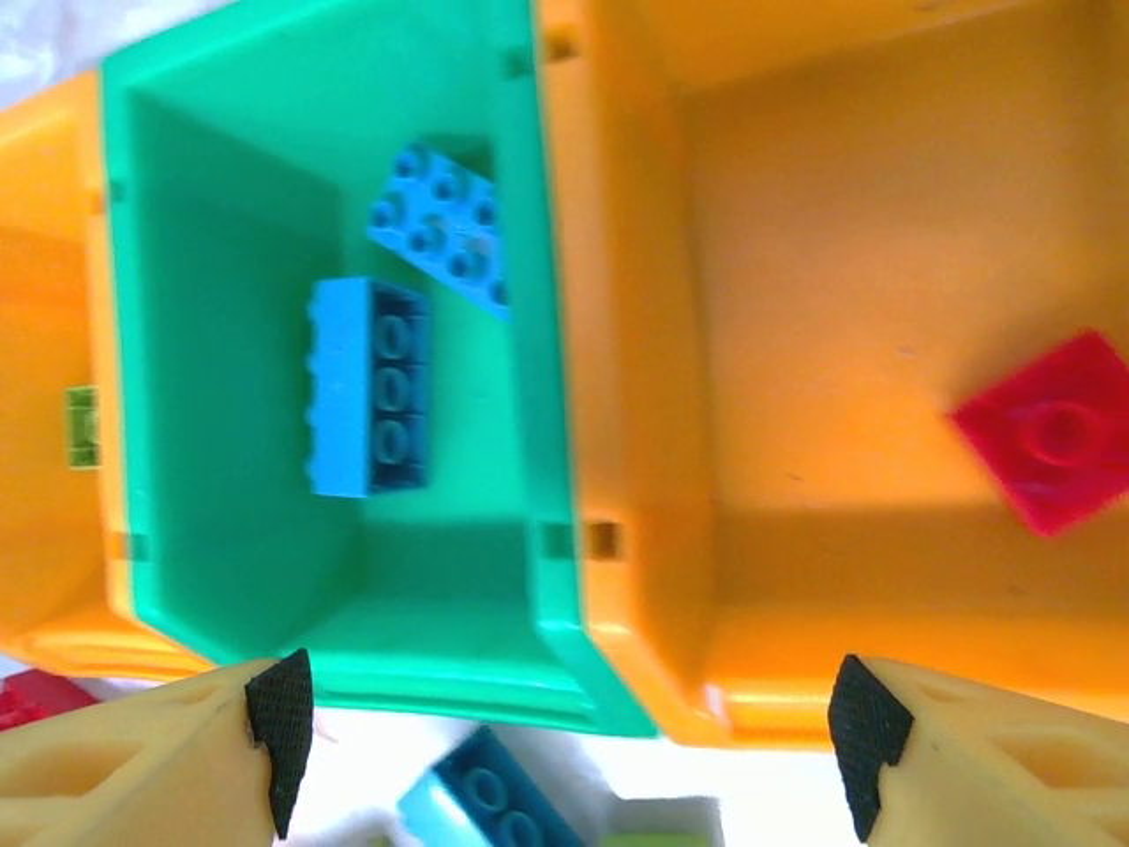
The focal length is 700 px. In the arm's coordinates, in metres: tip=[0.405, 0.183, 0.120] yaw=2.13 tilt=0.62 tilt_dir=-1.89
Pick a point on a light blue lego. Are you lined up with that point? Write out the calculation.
Light blue lego: pixel (477, 802)
Going straight down, the gripper lands at: (644, 631)
Offset right in the image ≈ -0.067 m
Offset up in the image ≈ -0.069 m
Image right, in the arm's axes = (cos(yaw), sin(yaw)) = (cos(2.13), sin(2.13)) = (-0.531, 0.848)
Image up, in the arm's axes = (-sin(yaw), cos(yaw)) = (-0.848, -0.531)
Move = offset right * image right + offset up * image up = -0.067 * (-0.531, 0.848) + (-0.069) * (-0.848, -0.531) = (0.094, -0.020) m
Target = tip + move = (0.405, 0.183) + (0.094, -0.020) = (0.499, 0.163) m
Distance to move = sqrt(0.094^2 + (-0.020)^2) = 0.096 m
Lined up (within 0.02 m)? 0.096 >= 0.02, so no
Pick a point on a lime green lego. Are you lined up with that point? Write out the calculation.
Lime green lego: pixel (83, 457)
Going straight down, the gripper lands at: (644, 631)
Offset right in the image ≈ -0.236 m
Offset up in the image ≈ 0.028 m
Image right, in the arm's axes = (cos(yaw), sin(yaw)) = (cos(2.13), sin(2.13)) = (-0.531, 0.848)
Image up, in the arm's axes = (-sin(yaw), cos(yaw)) = (-0.848, -0.531)
Move = offset right * image right + offset up * image up = -0.236 * (-0.531, 0.848) + 0.028 * (-0.848, -0.531) = (0.102, -0.215) m
Target = tip + move = (0.405, 0.183) + (0.102, -0.215) = (0.507, -0.032) m
Distance to move = sqrt(0.102^2 + (-0.215)^2) = 0.238 m
Lined up (within 0.02 m)? 0.238 >= 0.02, so no
